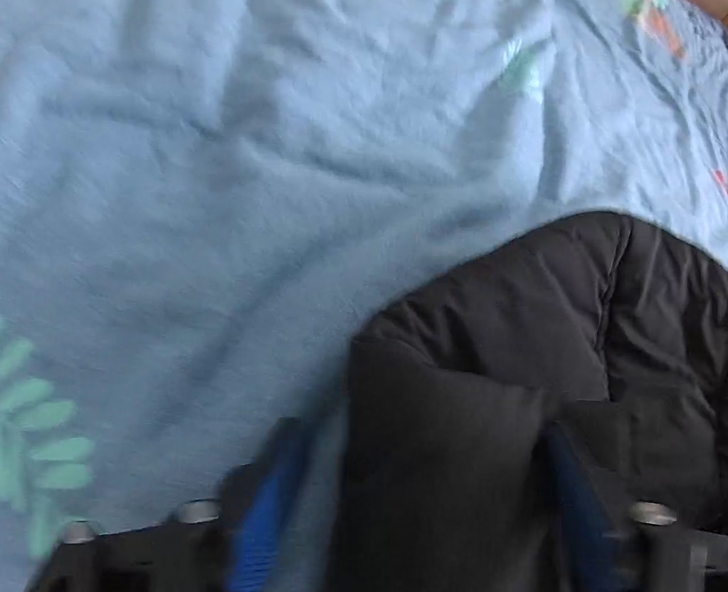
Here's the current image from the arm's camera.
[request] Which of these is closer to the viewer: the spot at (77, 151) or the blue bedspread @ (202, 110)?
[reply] the spot at (77, 151)
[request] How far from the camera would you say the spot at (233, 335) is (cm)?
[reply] approximately 14.5 cm
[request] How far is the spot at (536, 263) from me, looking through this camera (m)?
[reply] approximately 0.143 m
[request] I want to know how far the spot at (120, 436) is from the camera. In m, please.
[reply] approximately 0.119 m
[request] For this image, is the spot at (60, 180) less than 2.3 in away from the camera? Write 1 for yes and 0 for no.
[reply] 0
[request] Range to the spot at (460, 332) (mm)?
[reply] approximately 128 mm
